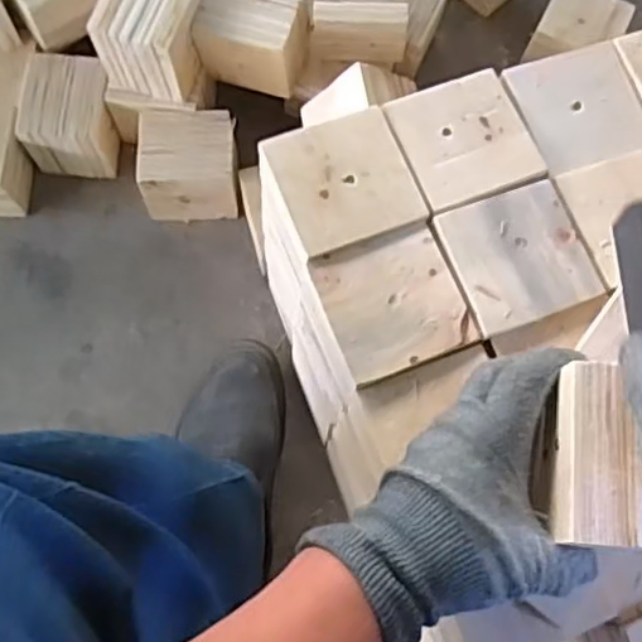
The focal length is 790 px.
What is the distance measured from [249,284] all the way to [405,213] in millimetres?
336

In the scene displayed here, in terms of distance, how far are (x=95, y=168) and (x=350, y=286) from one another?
0.453 meters

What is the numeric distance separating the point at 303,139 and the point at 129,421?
38.7cm

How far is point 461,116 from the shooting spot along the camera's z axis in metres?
0.554

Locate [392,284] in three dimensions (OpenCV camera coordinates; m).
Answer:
(0.048, -0.024, 0.518)

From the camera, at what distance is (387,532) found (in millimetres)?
380

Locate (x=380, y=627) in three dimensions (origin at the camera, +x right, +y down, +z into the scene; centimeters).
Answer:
(2.7, 13.7, 35.5)

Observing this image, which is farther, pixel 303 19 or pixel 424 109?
pixel 303 19

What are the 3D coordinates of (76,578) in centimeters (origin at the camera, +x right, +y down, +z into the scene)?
(-10.5, 11.1, 34.9)

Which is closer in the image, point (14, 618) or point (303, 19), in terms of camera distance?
point (14, 618)

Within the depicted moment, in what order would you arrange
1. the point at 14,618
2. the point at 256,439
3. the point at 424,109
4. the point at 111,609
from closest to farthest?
the point at 14,618, the point at 111,609, the point at 424,109, the point at 256,439

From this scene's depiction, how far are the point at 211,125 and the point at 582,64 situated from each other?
0.378 m

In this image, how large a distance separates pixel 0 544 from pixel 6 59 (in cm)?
67.1

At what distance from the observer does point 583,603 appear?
46.5 cm

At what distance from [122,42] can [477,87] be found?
1.146 feet

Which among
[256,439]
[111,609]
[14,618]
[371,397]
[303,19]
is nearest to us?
[14,618]

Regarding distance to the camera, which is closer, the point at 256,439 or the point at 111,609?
the point at 111,609

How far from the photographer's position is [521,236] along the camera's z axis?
0.531 m

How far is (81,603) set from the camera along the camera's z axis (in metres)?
0.350

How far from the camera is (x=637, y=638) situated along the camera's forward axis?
465 mm

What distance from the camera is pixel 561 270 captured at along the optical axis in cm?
52.6

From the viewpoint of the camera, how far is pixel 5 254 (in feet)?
2.814

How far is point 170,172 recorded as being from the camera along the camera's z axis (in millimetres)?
782
